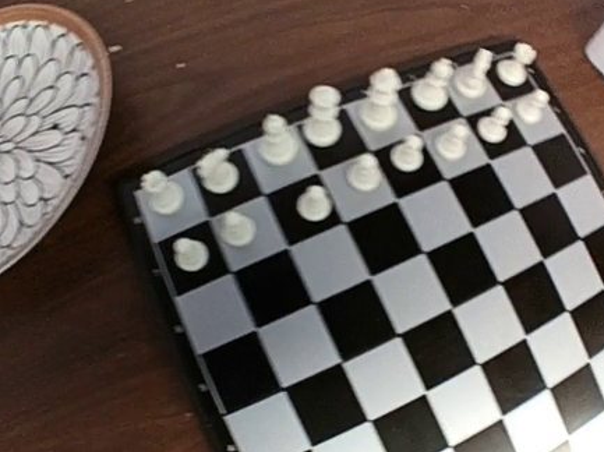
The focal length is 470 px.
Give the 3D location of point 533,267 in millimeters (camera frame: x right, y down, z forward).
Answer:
(127, 21, 237)

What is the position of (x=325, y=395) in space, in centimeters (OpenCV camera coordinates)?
(1.1, 8.2, 21.8)

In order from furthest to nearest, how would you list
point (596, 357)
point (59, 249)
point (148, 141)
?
1. point (148, 141)
2. point (59, 249)
3. point (596, 357)

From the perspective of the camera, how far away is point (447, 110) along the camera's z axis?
0.265 metres

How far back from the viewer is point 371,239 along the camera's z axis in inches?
9.49

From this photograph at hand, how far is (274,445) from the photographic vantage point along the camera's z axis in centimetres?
21.0

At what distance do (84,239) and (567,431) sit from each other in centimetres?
29.5

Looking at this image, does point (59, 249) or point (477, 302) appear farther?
point (59, 249)

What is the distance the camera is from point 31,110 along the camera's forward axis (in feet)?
0.900

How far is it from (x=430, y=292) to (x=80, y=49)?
0.258 m

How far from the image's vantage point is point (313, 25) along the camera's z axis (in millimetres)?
303

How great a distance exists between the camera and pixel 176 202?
24.3 cm

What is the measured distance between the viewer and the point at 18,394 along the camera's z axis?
23.0 cm

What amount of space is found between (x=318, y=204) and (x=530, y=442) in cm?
16.9

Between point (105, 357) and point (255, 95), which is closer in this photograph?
point (105, 357)

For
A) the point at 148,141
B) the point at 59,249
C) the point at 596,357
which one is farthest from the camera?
the point at 148,141

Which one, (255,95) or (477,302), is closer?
(477,302)

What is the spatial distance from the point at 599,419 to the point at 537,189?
5.43 inches

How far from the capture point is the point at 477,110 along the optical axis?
266 millimetres

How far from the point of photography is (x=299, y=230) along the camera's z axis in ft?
0.795

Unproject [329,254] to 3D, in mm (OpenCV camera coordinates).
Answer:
(14, 15, 239)

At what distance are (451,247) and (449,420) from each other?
0.295 ft

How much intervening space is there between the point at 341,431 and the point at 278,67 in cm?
22.0
